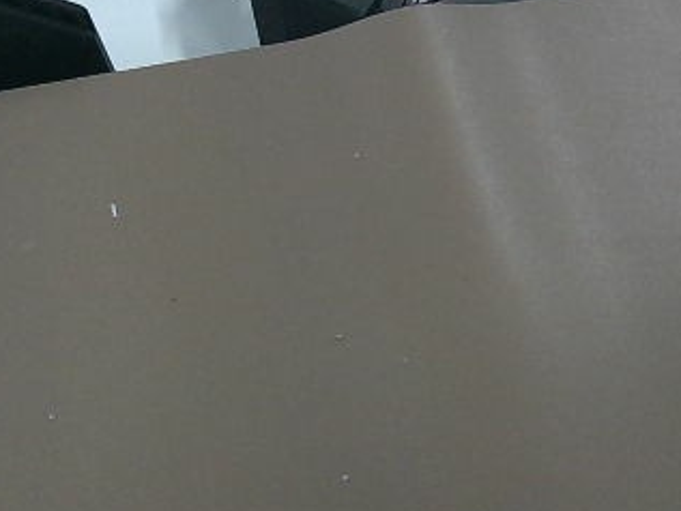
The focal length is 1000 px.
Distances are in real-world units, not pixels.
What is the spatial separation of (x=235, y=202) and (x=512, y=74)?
0.478ft

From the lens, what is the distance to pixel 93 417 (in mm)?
420

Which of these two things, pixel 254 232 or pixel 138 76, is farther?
pixel 138 76

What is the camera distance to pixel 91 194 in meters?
0.46

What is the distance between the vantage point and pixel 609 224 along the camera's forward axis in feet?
1.45

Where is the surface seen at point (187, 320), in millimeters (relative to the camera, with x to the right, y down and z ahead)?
(-66, 28, 434)

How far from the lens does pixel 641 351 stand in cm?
42.0

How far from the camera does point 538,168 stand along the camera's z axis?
0.45 meters

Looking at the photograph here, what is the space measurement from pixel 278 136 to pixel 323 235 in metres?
0.06

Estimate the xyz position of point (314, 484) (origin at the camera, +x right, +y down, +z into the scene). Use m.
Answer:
(-0.010, 0.090, 0.405)

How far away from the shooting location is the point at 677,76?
0.47 m

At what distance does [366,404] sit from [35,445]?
137mm

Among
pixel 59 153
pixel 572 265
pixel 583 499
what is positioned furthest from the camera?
pixel 59 153

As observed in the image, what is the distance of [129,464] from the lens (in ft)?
1.35

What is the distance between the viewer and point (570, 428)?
1.341ft

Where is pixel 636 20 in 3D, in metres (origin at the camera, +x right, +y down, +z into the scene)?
(0.145, -0.115, 0.482)

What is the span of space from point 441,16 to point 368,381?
0.19m

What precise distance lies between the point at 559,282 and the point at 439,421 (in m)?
0.08

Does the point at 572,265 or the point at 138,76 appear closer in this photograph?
the point at 572,265

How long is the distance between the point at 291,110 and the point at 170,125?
0.190ft

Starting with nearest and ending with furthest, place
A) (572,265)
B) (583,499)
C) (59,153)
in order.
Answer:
1. (583,499)
2. (572,265)
3. (59,153)

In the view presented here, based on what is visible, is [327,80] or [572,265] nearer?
[572,265]

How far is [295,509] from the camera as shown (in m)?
0.40
